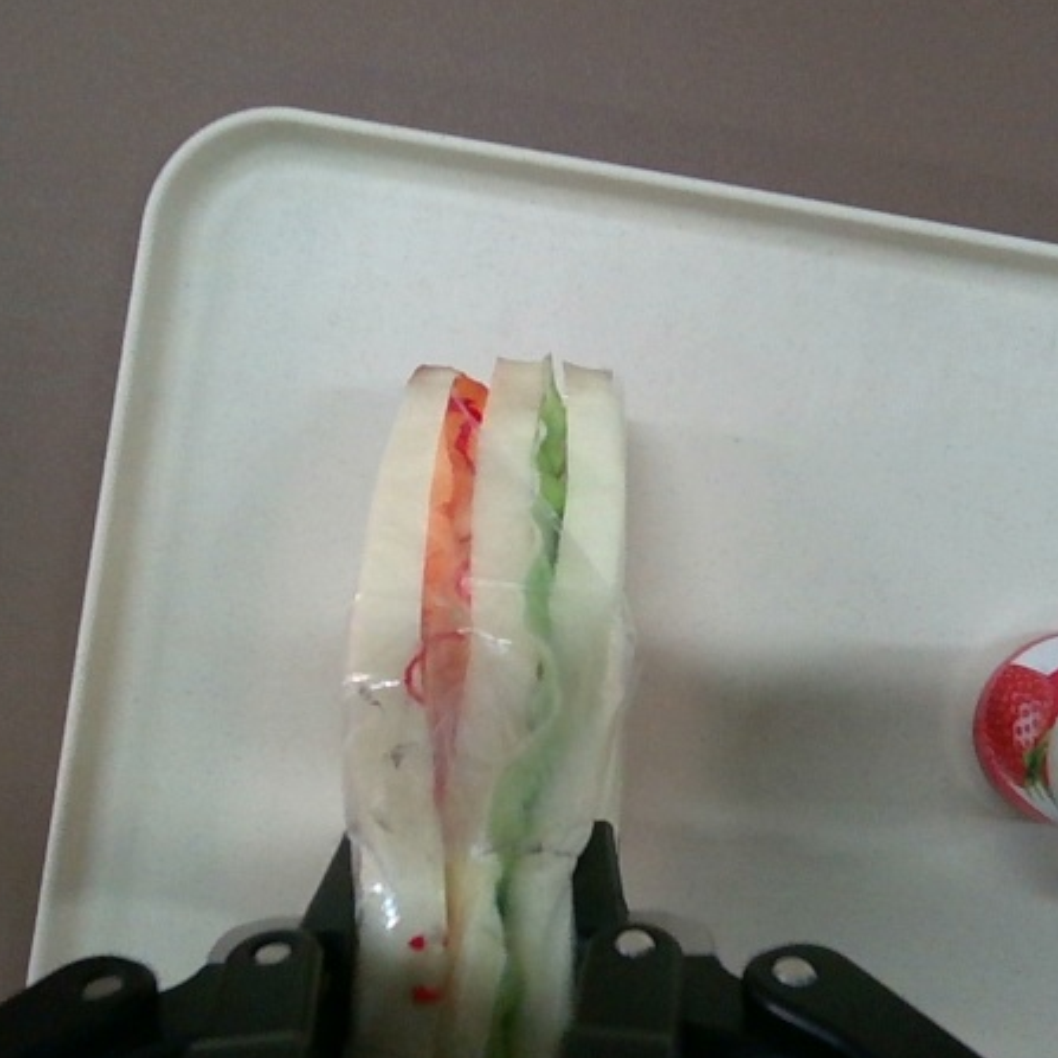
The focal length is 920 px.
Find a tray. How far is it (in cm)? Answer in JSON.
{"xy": [926, 443], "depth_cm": 23.7}
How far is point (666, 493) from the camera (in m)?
0.239
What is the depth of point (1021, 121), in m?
0.233
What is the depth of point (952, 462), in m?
0.237
